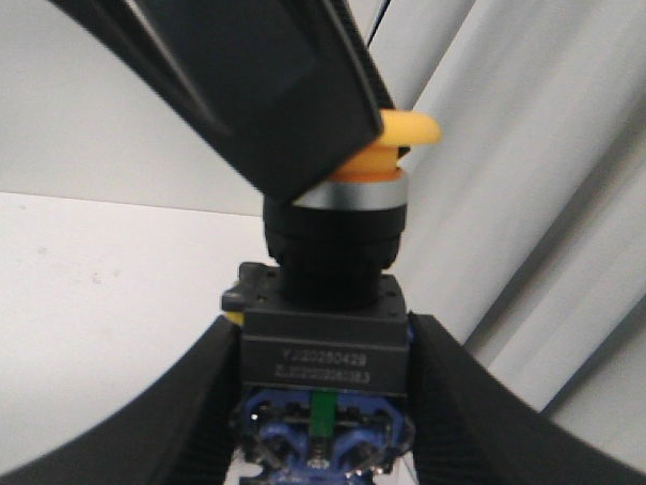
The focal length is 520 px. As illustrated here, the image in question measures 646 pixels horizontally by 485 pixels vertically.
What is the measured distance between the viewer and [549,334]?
478 millimetres

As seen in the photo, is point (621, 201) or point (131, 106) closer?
point (621, 201)

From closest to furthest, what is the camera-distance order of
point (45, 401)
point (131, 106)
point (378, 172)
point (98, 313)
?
point (378, 172) < point (45, 401) < point (98, 313) < point (131, 106)

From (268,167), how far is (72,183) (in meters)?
0.761

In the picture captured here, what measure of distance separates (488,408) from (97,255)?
71.7 cm

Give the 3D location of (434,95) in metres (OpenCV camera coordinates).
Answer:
(0.130, -0.172, 0.612)

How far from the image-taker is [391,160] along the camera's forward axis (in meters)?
0.099

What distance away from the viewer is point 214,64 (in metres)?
0.074

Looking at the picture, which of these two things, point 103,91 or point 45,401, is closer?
point 45,401

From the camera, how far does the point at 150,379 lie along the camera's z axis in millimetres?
609

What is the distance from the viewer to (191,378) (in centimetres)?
8.5

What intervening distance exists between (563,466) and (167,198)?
32.41 inches

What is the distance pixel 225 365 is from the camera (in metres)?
0.093

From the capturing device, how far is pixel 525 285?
0.542m

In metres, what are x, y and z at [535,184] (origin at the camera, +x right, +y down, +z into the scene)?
(0.200, -0.055, 0.495)

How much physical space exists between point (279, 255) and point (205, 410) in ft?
0.114

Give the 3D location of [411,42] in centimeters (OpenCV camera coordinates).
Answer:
(11.1, -25.1, 65.5)

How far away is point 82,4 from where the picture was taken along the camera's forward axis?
0.072 metres

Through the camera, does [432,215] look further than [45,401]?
Yes

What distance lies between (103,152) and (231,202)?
0.223 m

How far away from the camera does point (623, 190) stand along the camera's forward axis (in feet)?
1.428

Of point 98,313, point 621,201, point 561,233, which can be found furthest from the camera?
point 98,313

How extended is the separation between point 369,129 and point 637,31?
44.3 centimetres
